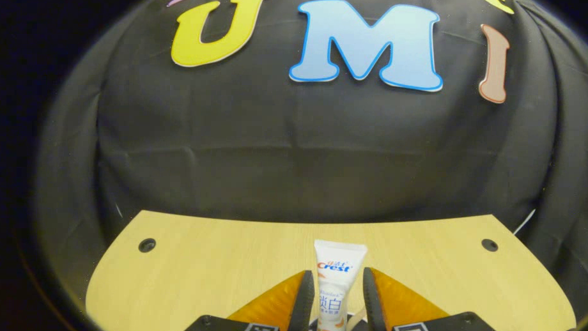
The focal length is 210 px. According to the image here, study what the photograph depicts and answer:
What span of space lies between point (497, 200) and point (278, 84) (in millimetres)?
905

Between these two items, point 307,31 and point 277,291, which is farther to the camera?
point 307,31

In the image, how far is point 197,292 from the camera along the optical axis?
278 millimetres

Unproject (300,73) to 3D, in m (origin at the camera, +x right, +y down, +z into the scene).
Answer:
(0.004, -0.268, 0.472)

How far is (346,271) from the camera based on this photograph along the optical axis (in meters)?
0.139

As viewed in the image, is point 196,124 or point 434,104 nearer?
point 434,104

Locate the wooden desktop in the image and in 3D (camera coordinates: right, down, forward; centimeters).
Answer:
(193, 271), at (-22.5, 23.6, 33.3)

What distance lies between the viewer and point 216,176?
0.589 m

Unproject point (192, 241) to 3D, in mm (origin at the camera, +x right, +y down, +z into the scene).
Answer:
(-261, 199, 426)

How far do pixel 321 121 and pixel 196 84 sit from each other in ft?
1.295

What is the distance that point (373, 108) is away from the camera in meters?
0.466

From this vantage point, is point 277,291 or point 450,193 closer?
point 277,291

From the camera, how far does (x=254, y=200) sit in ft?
1.956

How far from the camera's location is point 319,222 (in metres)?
0.585

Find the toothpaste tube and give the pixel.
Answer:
(337, 291)

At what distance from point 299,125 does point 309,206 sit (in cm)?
26.1

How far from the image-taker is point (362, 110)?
47.3 cm

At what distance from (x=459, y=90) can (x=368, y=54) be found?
282mm

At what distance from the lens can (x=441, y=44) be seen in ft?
1.187
